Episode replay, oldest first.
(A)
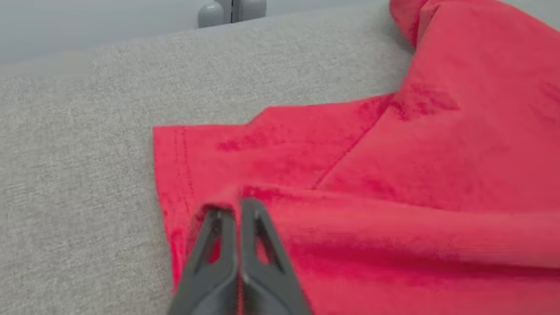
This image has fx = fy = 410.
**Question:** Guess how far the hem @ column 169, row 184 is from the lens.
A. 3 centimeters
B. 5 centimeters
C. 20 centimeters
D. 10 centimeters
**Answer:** C.

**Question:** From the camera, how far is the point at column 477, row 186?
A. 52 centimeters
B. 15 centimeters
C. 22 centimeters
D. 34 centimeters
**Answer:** C.

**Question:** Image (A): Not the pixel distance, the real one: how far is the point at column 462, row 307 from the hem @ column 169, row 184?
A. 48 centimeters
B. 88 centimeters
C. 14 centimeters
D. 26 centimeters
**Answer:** C.

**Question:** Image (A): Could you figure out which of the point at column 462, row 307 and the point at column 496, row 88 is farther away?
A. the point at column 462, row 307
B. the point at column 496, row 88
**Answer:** B.

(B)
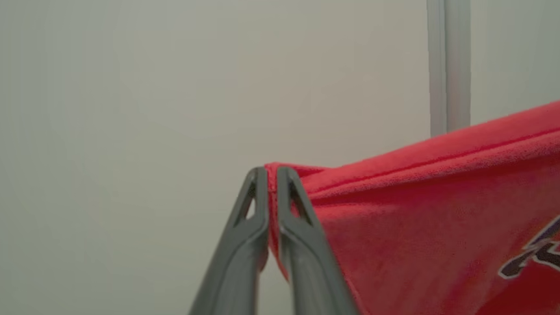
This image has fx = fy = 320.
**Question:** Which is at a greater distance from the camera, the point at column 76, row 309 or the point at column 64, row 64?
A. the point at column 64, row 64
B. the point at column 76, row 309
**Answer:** B.

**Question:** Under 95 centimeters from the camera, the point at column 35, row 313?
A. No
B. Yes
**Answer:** B.

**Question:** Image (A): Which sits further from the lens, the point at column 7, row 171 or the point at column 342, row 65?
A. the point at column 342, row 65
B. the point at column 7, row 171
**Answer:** A.

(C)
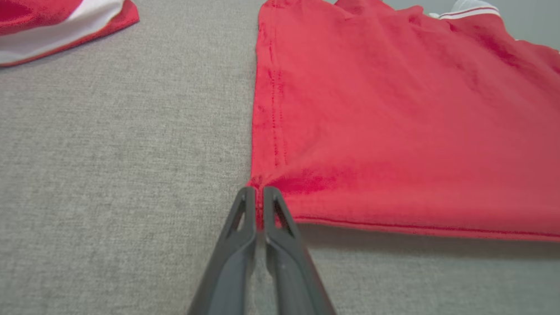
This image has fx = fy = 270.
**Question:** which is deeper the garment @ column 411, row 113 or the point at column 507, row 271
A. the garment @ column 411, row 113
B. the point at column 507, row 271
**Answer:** A.

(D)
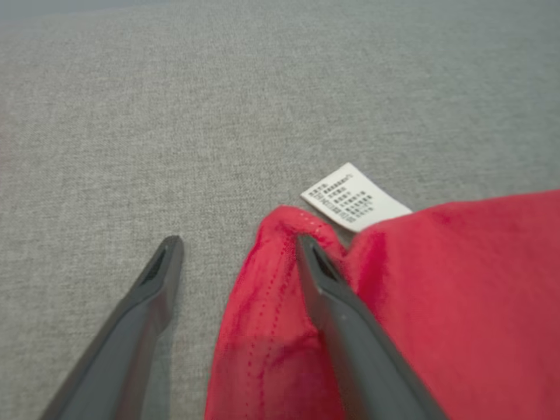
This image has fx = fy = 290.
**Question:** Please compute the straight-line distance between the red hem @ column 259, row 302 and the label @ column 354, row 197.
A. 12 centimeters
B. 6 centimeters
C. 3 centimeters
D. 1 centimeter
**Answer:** B.

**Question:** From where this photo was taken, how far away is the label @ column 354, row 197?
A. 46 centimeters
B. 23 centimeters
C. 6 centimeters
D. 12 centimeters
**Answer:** D.

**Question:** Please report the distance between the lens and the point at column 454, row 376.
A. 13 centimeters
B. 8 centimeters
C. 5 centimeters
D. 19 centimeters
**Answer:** B.

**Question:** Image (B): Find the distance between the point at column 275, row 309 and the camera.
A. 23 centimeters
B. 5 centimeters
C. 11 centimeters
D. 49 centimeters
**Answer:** D.

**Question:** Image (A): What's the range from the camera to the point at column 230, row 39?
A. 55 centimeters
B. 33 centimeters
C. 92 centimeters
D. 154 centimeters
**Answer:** B.

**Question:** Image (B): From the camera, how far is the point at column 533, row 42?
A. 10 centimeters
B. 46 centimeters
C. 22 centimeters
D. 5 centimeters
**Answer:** B.

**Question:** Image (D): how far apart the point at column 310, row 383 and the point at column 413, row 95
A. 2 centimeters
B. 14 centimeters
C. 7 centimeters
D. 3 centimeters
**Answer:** B.

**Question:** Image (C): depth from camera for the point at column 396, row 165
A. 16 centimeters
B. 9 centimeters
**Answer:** A.

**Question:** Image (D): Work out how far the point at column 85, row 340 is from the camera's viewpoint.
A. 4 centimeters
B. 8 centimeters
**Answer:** B.

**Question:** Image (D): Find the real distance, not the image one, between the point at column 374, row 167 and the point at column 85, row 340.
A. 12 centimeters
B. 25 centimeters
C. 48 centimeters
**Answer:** A.

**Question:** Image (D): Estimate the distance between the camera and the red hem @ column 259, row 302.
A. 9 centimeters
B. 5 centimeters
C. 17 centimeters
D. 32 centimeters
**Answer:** A.

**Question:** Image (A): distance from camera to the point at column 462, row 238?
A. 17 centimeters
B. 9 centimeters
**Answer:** A.

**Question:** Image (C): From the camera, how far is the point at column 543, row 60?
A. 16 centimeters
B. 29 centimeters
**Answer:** B.

